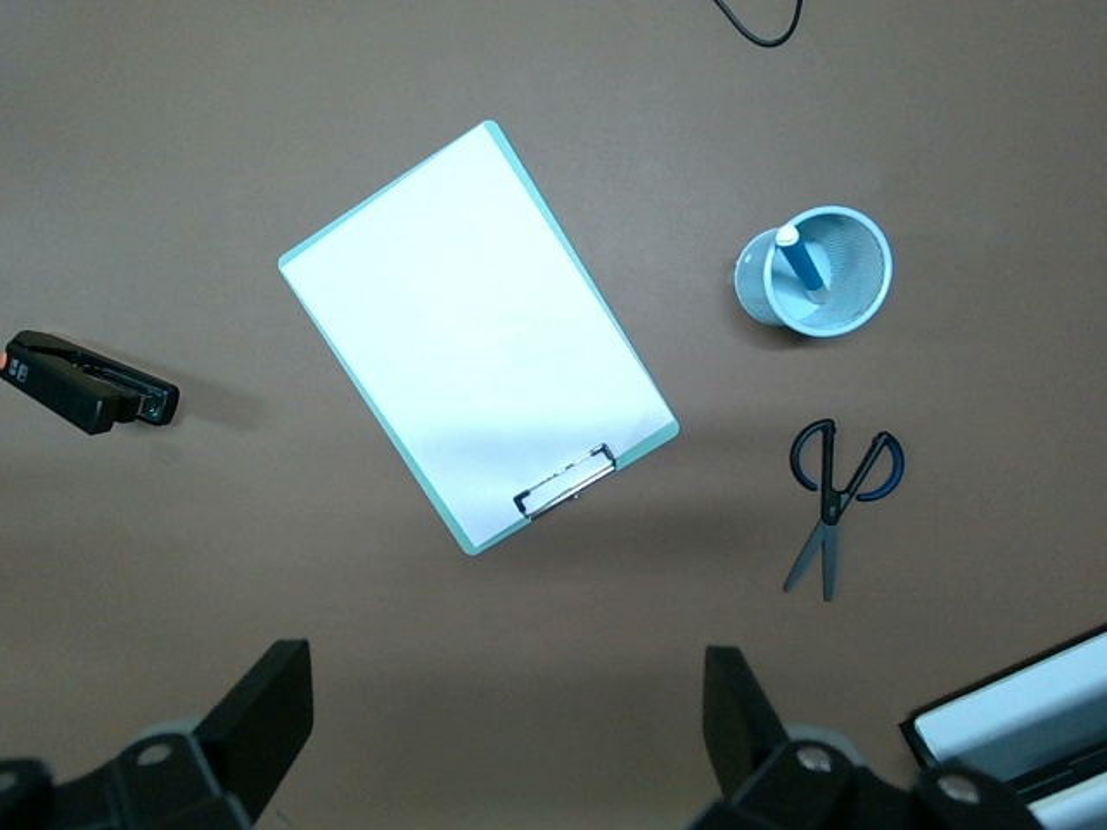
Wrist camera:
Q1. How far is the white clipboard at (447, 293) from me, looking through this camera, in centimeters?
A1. 57.1

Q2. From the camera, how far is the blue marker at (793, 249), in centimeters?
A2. 46.2

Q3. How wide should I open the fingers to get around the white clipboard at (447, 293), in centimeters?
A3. 22.2

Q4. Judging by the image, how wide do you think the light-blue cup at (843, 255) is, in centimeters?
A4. 11.3

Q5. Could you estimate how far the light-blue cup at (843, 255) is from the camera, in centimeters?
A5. 52.0

